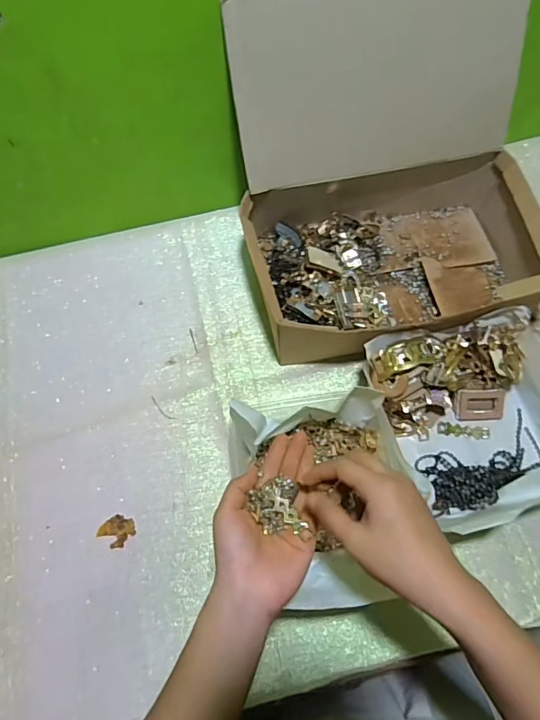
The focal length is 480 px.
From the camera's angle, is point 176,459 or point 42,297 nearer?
point 176,459

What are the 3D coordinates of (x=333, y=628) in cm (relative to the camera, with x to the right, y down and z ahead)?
(6.4, 27.1, 47.8)

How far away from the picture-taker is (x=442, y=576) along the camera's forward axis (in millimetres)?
307

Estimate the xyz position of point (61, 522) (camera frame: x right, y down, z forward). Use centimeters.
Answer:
(-23.3, 18.3, 53.8)

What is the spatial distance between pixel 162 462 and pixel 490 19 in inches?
23.38

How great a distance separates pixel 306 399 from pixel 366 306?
0.13 m

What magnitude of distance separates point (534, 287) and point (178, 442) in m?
0.43

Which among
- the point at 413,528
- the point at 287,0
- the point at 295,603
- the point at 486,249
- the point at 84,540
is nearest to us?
the point at 413,528

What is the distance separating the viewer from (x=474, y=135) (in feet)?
1.85

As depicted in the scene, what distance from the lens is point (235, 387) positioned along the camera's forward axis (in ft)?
1.93

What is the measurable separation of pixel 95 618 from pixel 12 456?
8.23 inches

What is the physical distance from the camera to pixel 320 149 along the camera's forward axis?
21.88 inches

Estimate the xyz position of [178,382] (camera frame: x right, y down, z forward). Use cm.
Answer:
(-11.4, 2.9, 59.7)

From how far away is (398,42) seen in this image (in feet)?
1.64

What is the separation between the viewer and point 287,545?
378 millimetres

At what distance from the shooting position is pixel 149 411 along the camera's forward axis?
583 millimetres

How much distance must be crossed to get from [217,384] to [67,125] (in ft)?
1.10

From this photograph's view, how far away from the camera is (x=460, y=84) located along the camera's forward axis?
0.53m

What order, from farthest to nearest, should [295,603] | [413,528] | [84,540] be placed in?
[84,540]
[295,603]
[413,528]

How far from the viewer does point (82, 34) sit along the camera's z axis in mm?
452

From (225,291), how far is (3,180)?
0.30 m

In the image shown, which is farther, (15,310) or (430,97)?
(15,310)

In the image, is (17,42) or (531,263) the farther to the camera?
(531,263)
